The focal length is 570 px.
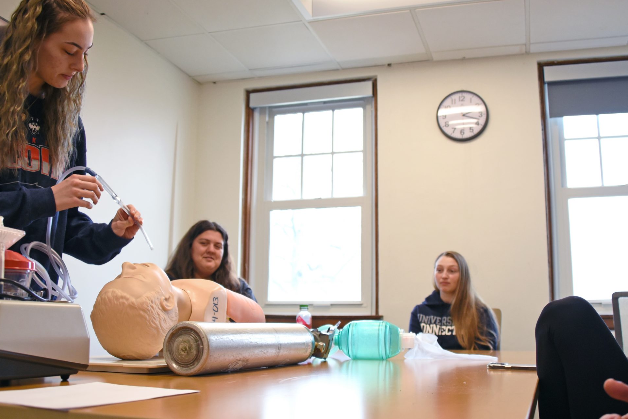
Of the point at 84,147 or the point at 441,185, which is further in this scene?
the point at 441,185

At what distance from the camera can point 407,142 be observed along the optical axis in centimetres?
415

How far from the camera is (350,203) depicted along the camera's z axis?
14.2 feet

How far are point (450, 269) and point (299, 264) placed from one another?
1410 mm

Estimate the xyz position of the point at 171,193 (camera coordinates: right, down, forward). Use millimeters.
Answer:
(-1061, -123, 4262)

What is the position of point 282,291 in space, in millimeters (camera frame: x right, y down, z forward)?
(-245, 638, 4412)

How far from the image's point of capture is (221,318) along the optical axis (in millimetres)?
1399

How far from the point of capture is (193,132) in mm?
4606

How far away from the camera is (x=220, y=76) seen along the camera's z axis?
4534mm

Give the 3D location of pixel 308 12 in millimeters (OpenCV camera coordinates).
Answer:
(-34, -1221, 3491)

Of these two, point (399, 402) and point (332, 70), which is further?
point (332, 70)

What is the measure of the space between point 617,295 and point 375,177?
1.93m

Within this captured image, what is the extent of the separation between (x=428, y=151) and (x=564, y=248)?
45.8 inches

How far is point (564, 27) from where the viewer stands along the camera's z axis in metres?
3.58

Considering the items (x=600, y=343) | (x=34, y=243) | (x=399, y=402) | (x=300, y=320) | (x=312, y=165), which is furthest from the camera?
(x=312, y=165)

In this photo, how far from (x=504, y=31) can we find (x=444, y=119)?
0.74m

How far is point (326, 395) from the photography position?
74 centimetres

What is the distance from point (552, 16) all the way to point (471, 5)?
0.55 metres

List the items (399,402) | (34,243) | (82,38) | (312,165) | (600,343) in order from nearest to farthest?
(399,402), (600,343), (34,243), (82,38), (312,165)

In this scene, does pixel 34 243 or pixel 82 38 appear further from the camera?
pixel 82 38

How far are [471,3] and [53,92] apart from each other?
268 cm

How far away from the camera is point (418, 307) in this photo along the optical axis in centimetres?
341

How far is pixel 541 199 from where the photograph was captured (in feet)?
12.5
